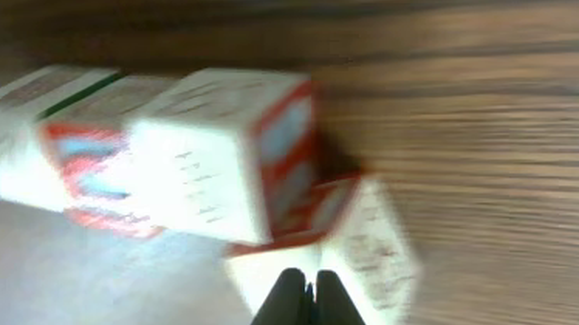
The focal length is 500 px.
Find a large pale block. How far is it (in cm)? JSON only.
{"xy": [223, 132], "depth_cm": 10.0}
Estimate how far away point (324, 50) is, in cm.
11.6
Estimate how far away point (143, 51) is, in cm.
14.0
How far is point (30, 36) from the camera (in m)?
0.157
